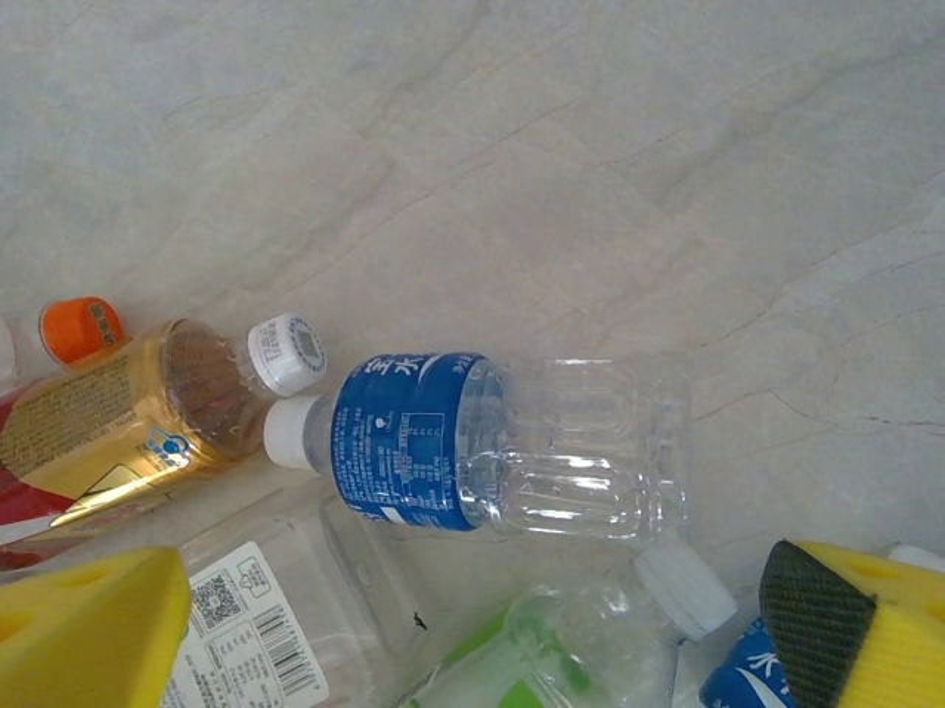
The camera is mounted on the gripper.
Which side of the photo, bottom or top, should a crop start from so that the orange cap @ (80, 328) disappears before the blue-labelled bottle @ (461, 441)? Top.
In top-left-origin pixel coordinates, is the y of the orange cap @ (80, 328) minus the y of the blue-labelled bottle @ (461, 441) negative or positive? Negative.
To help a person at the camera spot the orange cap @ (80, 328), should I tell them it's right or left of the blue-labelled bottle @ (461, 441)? Left.
